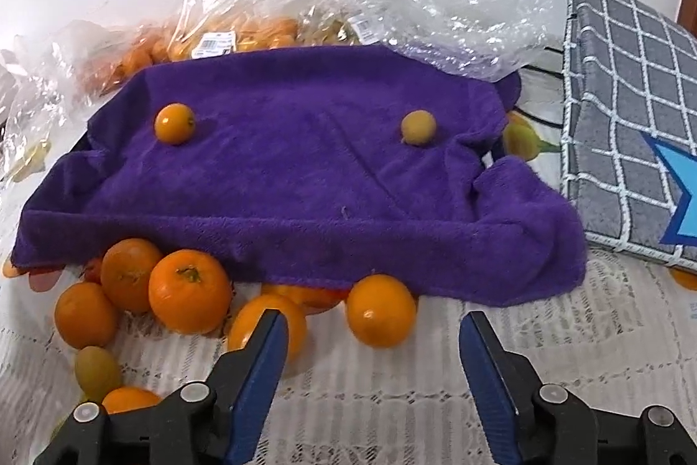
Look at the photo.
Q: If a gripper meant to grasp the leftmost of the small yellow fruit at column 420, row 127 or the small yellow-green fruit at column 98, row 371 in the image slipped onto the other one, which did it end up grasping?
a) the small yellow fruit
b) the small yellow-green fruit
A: a) the small yellow fruit
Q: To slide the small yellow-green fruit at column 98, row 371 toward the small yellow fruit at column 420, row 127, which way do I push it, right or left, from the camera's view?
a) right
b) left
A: a) right
